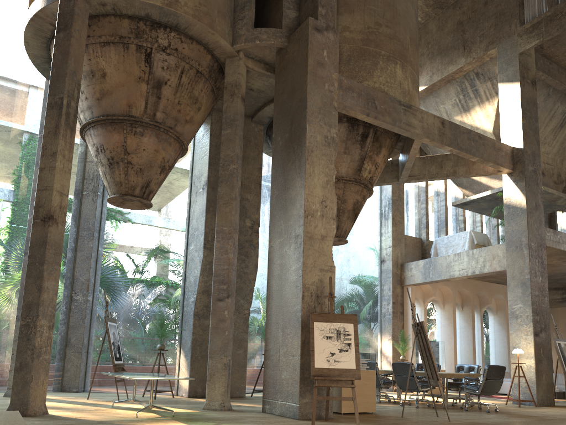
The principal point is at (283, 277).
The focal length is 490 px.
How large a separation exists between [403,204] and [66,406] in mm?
12094

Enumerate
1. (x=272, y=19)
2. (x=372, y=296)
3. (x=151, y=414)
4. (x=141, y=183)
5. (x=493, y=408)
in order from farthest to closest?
(x=372, y=296), (x=272, y=19), (x=493, y=408), (x=141, y=183), (x=151, y=414)

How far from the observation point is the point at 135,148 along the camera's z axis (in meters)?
8.61

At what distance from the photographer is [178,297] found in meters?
46.2

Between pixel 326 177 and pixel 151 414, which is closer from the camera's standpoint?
pixel 151 414

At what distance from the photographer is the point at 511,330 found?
1176 centimetres

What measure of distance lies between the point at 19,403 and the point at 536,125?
1296cm

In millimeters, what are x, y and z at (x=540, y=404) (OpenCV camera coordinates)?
(5859, 2878, 11061)

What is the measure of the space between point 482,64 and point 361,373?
10521 millimetres

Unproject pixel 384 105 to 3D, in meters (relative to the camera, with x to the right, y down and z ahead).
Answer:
(2.09, -3.56, 10.00)

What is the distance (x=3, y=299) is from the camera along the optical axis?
121 ft

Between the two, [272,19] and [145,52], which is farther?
[272,19]

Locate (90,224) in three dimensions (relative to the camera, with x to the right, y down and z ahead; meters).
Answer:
(-4.41, -1.24, 11.15)

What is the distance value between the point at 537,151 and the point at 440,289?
5727 mm

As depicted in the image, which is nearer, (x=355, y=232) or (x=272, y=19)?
(x=272, y=19)

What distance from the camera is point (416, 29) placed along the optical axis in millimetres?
11433

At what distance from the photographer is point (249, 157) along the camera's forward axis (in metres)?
11.2

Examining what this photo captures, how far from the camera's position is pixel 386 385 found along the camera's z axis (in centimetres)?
1056

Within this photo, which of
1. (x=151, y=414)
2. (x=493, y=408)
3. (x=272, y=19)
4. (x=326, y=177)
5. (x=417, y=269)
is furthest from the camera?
(x=417, y=269)

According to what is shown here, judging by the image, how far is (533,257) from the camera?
11.6m

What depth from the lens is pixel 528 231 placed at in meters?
11.7

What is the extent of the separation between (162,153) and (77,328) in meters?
4.53

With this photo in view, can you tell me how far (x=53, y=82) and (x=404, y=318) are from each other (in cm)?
1177
